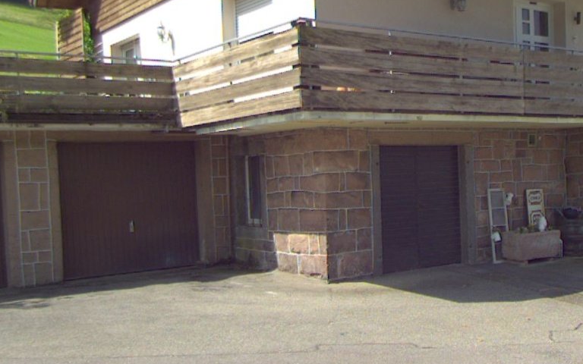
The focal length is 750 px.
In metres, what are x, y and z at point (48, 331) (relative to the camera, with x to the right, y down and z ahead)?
(-2.40, 1.43, 7.57)

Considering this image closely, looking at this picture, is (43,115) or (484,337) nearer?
(484,337)

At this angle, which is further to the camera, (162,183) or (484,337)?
(162,183)

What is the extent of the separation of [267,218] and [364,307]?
3.74m

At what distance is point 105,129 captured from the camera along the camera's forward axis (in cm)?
1236

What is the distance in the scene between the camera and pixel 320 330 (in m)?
7.72

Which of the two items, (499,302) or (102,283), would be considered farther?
(102,283)

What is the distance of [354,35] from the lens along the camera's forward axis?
32.4 feet

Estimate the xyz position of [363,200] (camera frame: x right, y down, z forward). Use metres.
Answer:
(1.14, 0.28, 11.61)

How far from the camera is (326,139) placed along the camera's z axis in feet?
36.8

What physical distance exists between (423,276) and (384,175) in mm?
1775

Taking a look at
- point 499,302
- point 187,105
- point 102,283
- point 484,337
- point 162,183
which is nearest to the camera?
point 484,337

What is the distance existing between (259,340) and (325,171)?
422 cm

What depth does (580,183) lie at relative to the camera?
45.7ft

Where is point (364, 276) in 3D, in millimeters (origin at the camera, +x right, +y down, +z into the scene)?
(1121, 1370, 11195)

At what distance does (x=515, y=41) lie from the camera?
1175cm

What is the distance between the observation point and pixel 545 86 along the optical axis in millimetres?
12188

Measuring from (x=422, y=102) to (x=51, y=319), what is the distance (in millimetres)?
5610

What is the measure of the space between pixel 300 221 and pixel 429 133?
2.68m

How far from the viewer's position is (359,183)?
11507mm

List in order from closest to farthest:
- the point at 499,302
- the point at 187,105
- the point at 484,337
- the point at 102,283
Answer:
the point at 484,337, the point at 499,302, the point at 102,283, the point at 187,105

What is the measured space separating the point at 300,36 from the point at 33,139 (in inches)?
189

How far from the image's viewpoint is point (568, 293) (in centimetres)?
1015
